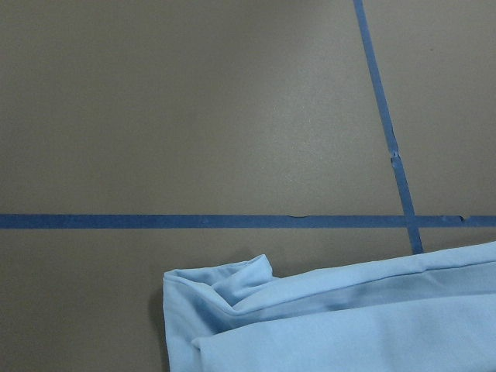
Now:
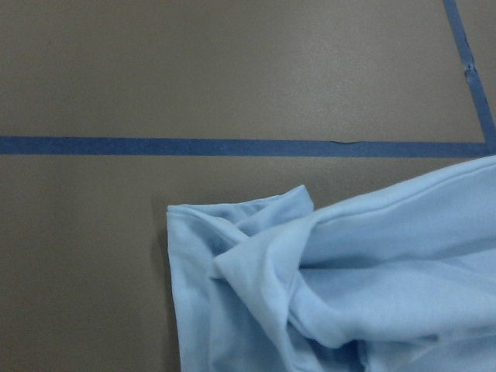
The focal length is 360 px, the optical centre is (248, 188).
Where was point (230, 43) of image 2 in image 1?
[212, 137]
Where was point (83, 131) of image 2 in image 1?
[97, 209]
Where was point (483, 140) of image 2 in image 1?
[402, 213]
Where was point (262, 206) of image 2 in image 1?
[234, 270]
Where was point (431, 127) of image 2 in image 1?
[363, 203]
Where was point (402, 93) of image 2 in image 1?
[342, 176]
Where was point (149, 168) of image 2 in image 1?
[148, 239]
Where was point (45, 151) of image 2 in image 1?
[67, 225]
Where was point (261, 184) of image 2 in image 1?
[234, 250]
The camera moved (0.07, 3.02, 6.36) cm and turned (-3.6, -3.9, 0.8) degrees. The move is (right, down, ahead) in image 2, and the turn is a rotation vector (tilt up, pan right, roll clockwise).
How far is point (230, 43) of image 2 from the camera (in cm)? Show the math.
In image 1: (212, 137)
Lens distortion: small
Without the rotation = (212, 137) rotated by (3.6, 3.9, -0.8) degrees = (235, 114)
Parallax in y = 114 − 43 = 71 px
Pixels from centre = 114 − 188 = -74 px
Depth = (focal length × move down − pixels from centre × move ahead) / parallax = (360 × 3.02 − (-74) × 6.36) / 71 = (1087.2 − (-470.64)) / 71 = 1557.84 / 71 = 21.9 cm
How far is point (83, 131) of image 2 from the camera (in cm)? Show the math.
In image 1: (97, 209)
Lens distortion: small
Without the rotation = (97, 209) rotated by (3.6, 3.9, -0.8) degrees = (125, 188)
Parallax in y = 188 − 131 = 57 px
Pixels from centre = 188 − 188 = 0 px
Depth = (focal length × move down − pixels from centre × move ahead) / parallax = (360 × 3.02 − 0 × 6.36) / 57 = (1087.2 − 0) / 57 = 1087.2 / 57 = 19.1 cm
